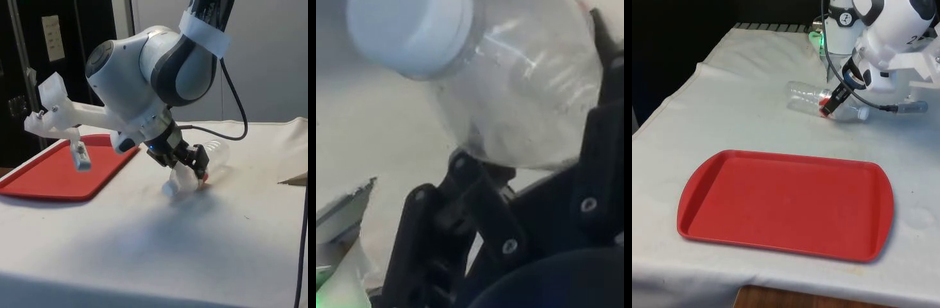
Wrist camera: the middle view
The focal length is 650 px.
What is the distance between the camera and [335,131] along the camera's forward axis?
0.323m

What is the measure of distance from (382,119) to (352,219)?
0.200 meters

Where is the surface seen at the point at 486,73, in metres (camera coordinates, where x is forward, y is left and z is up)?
(0.199, -0.005, 0.025)

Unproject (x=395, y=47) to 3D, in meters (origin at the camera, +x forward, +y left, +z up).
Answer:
(0.176, 0.020, 0.029)

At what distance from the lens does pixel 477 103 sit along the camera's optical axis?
205 mm

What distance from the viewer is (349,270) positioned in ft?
1.737

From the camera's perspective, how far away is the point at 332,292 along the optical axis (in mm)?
573

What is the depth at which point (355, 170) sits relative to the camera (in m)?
0.383

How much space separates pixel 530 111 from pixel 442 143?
0.176 metres

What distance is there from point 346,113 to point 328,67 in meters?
0.049

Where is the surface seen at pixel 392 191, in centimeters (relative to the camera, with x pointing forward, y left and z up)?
(44.1, 5.3, -2.5)

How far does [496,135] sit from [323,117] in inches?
4.76

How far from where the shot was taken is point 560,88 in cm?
20.9

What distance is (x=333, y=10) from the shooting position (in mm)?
223

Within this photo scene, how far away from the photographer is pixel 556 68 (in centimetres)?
20.7

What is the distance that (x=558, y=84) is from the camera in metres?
0.208
